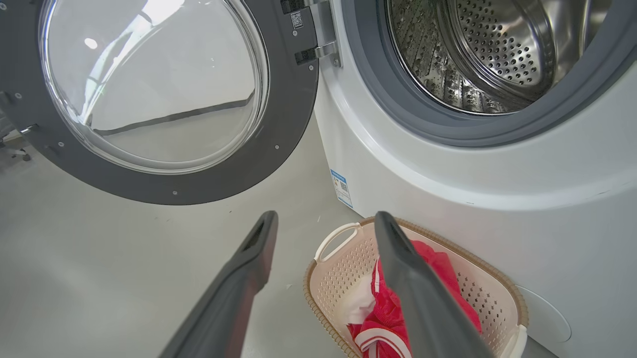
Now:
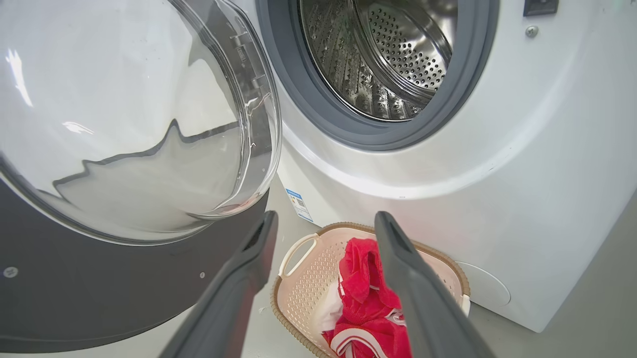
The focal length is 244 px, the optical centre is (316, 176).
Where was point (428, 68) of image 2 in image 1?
[516, 57]
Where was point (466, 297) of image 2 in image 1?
[522, 328]
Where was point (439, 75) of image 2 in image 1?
[528, 67]
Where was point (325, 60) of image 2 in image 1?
[399, 33]
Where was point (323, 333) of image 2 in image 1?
[349, 325]
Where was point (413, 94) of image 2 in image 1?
[491, 84]
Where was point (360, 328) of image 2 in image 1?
[390, 330]
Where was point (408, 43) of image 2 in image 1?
[499, 24]
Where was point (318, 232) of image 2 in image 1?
[361, 222]
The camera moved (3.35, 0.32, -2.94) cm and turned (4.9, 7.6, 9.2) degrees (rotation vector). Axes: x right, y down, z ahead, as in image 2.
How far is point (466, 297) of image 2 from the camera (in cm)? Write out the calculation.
Same point in image 1: (522, 328)
Lens distortion: too large to triangulate
Depth by eye ≈ 31.7 cm
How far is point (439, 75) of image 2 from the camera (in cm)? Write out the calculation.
Same point in image 1: (528, 67)
Lens distortion: too large to triangulate
Depth by eye ≈ 57.8 cm
